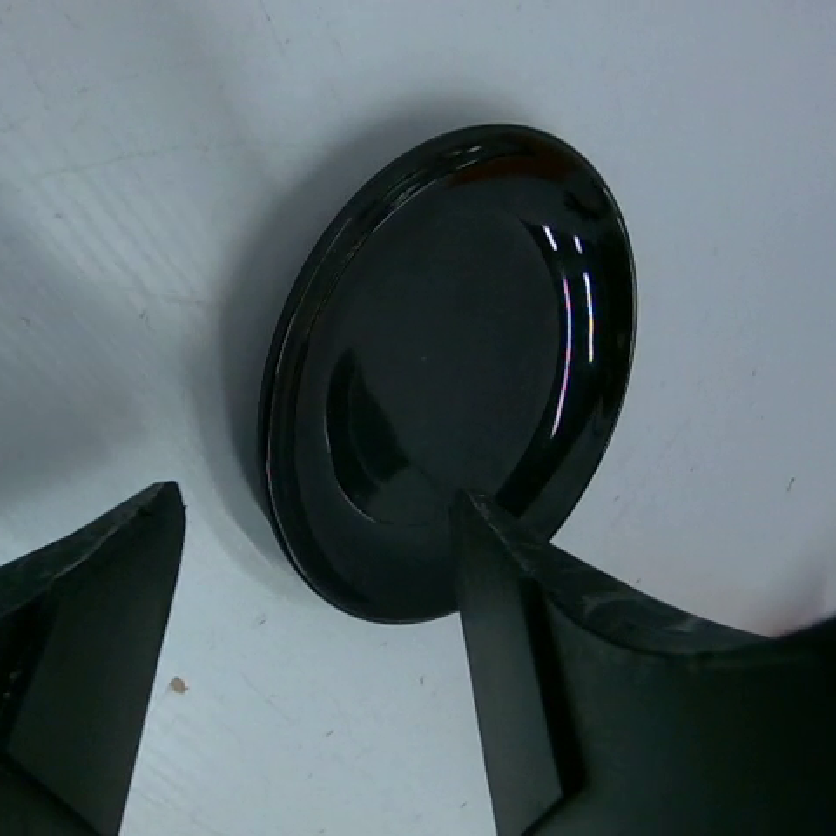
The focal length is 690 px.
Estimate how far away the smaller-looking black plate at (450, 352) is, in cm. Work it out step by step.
Real span ≈ 14.8 cm
Opposite edges: (365, 618), (528, 129)
Span in the image = sqrt((528 - 365)^2 + (618 - 129)^2) = 515 px
Distance = focal length * real span / span in the image = 690 * 14.8 / 515 = 19.8 cm
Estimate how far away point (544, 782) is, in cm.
8.2
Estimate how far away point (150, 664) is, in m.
0.13
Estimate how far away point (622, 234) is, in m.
0.21
